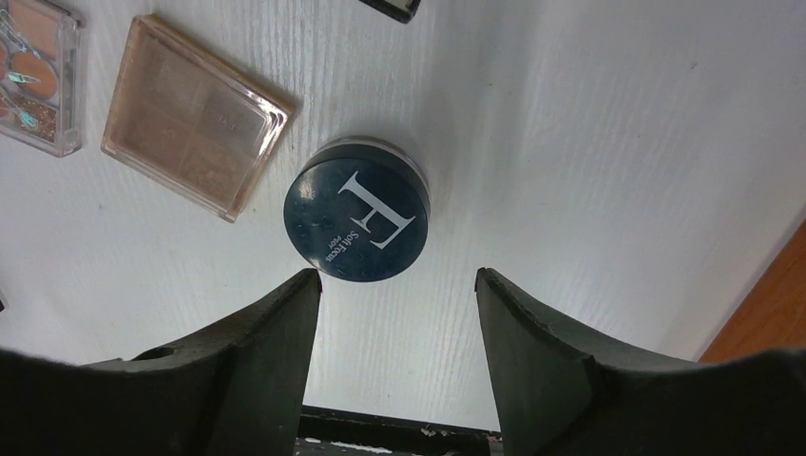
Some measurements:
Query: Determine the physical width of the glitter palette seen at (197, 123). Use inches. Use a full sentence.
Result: The real-world width of the glitter palette seen at (197, 123) is close to 2.8 in.
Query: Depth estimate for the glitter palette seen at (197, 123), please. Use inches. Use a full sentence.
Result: The photo places the glitter palette seen at (197, 123) at a depth of 7.0 in.
